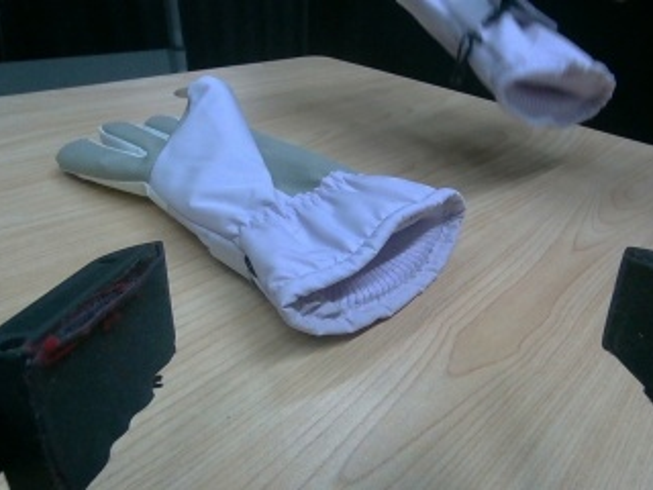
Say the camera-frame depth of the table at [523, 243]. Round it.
Roughly 0.25 m
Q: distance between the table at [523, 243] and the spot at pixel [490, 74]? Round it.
Roughly 0.12 m
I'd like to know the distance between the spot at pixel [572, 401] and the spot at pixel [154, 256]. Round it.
Roughly 0.15 m
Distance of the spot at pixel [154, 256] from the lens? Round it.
Roughly 0.08 m
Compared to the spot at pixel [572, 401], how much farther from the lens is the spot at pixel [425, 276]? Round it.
Roughly 0.05 m
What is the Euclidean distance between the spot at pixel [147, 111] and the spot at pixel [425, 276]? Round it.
Roughly 0.32 m
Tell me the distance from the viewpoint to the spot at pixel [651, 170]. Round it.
Roughly 0.34 m
